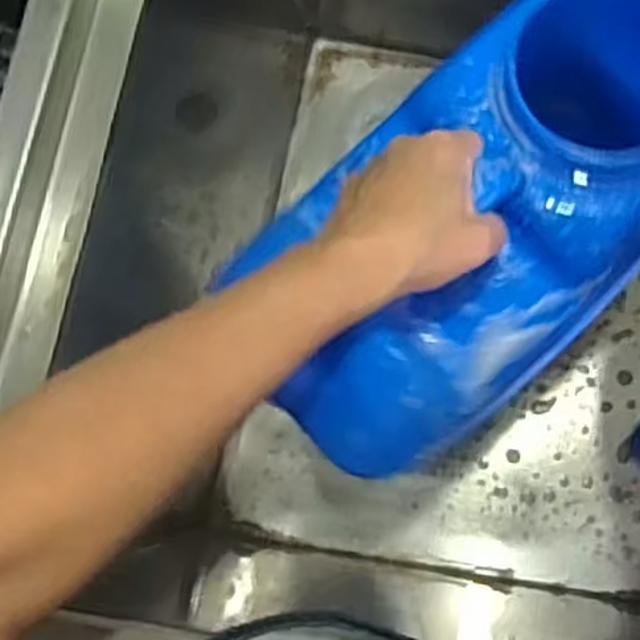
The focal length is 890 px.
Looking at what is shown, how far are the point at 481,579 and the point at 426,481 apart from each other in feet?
0.34

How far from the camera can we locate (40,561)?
34.8 cm

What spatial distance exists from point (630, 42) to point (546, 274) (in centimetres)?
21.1

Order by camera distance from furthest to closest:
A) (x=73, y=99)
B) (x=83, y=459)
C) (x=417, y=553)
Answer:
(x=417, y=553) > (x=73, y=99) > (x=83, y=459)

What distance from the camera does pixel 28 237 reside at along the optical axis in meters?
0.55

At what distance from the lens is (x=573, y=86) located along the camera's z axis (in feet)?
2.07

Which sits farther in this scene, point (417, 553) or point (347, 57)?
point (347, 57)

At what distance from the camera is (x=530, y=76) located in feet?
2.09

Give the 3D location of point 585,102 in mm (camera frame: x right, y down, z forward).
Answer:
(198, -163, 634)

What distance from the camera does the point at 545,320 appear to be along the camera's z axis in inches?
19.86

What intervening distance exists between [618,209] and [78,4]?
33.5cm

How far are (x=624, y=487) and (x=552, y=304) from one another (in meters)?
0.40

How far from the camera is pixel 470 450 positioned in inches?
33.95

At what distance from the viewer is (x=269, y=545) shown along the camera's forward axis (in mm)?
881

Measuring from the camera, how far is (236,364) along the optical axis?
38.7 cm

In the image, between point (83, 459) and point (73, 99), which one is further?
point (73, 99)

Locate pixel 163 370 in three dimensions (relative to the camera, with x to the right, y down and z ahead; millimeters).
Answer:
(-60, 19, 381)

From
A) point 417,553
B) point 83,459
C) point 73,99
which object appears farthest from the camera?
point 417,553

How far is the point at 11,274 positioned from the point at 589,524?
1.832 feet

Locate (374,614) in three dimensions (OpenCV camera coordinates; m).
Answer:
(0.056, 0.270, 0.851)

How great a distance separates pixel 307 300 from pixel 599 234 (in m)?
0.18

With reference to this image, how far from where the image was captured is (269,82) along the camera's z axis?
0.93 meters
